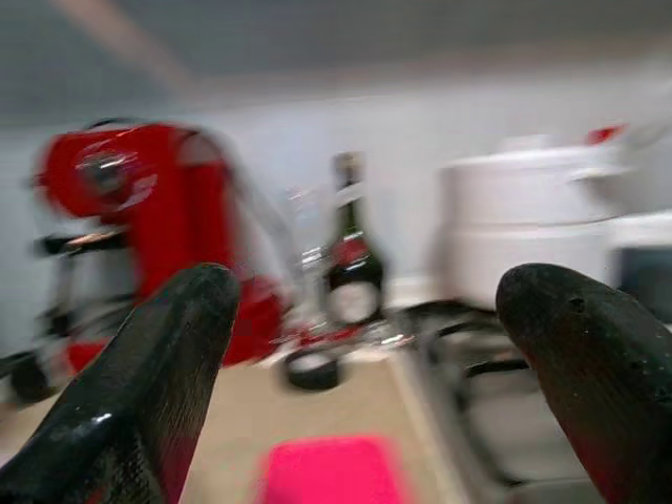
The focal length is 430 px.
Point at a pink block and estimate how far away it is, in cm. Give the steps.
Location: (331, 469)
Opposite edges: (264, 469), (400, 469)
Size in the image = 400 - 264 = 136 px
True size ≈ 6.3 cm
Depth = focal length × true size / size in the image = 430 × 6.3 / 136 = 19.9 cm
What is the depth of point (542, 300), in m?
0.083
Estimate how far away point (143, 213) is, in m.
0.463
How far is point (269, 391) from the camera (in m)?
0.412
